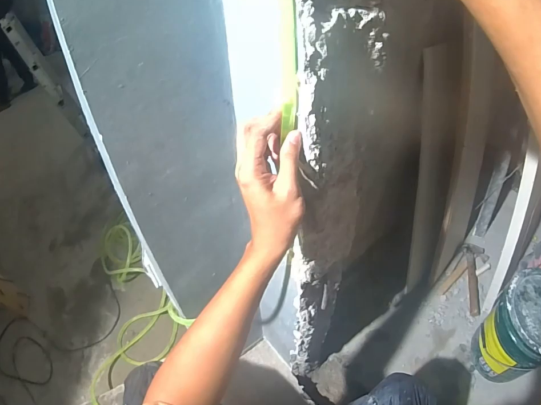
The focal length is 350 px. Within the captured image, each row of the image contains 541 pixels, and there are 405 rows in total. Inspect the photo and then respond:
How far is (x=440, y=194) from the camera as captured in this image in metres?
0.930

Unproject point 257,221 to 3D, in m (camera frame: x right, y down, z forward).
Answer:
(-0.014, 0.022, 0.403)

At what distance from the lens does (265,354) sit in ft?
3.308

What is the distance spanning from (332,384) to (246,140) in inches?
36.87

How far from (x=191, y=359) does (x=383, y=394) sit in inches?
17.47

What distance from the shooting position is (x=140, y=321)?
48.29 inches

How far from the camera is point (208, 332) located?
0.397 meters

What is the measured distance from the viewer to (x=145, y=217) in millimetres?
487

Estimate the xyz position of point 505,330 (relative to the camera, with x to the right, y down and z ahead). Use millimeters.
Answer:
(654, 346, 765)

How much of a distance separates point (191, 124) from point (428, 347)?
103.4cm

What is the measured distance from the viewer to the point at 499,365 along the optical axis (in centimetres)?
80.4

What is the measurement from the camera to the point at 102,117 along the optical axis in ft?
1.203

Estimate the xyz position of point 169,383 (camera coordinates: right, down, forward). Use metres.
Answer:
(-0.124, 0.225, 0.382)

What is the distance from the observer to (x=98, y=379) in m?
1.030

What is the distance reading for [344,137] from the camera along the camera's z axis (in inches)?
17.15

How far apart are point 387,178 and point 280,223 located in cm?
62.4

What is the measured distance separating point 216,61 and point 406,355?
1043 mm

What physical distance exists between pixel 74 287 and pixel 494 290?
5.516 ft
